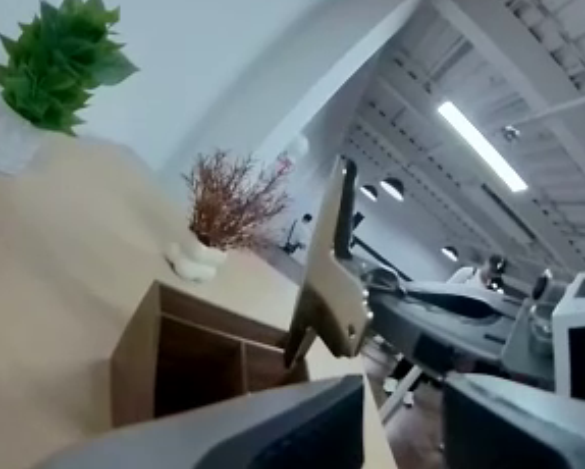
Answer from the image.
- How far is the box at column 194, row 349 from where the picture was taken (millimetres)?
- Approximately 314 millimetres.
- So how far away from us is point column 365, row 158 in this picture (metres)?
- Approximately 4.114 metres.
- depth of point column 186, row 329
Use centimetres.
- Approximately 30.3 centimetres.
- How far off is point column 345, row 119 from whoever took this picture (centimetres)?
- Approximately 404.8 centimetres.
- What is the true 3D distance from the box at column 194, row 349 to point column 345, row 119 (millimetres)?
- Approximately 4163 millimetres.
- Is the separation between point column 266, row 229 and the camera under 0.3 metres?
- No.
